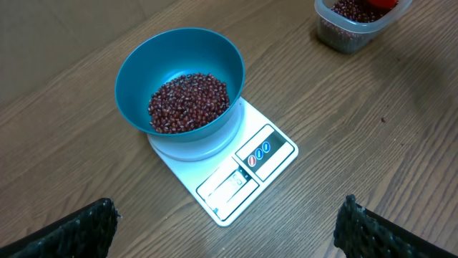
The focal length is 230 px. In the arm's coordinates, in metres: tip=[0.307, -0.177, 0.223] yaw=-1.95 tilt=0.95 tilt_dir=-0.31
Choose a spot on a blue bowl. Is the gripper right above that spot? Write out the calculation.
Blue bowl: at (188, 50)
Going straight down, the gripper lands at: (245, 239)
Error right in the image ≈ -0.078 m
Error up in the image ≈ 0.257 m
Image right, in the arm's axes = (cos(yaw), sin(yaw)) = (cos(-1.95), sin(-1.95)) = (-0.370, -0.929)
Image up, in the arm's axes = (-sin(yaw), cos(yaw)) = (0.929, -0.370)
Move = error right * image right + error up * image up = -0.078 * (-0.370, -0.929) + 0.257 * (0.929, -0.370) = (0.268, -0.023) m
Goal = tip + move = (0.307, -0.177) + (0.268, -0.023) = (0.575, -0.200) m
Distance to move = sqrt(0.268^2 + (-0.023)^2) = 0.269 m
Lined up (within 0.02 m)? 0.269 >= 0.02, so no
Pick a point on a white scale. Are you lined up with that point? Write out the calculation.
White scale: at (226, 165)
Going straight down, the gripper lands at: (245, 239)
Error right in the image ≈ -0.024 m
Error up in the image ≈ 0.092 m
Image right, in the arm's axes = (cos(yaw), sin(yaw)) = (cos(-1.95), sin(-1.95)) = (-0.370, -0.929)
Image up, in the arm's axes = (-sin(yaw), cos(yaw)) = (0.929, -0.370)
Move = error right * image right + error up * image up = -0.024 * (-0.370, -0.929) + 0.092 * (0.929, -0.370) = (0.094, -0.012) m
Goal = tip + move = (0.307, -0.177) + (0.094, -0.012) = (0.401, -0.189) m
Distance to move = sqrt(0.094^2 + (-0.012)^2) = 0.095 m
Lined up (within 0.02 m)? 0.095 >= 0.02, so no
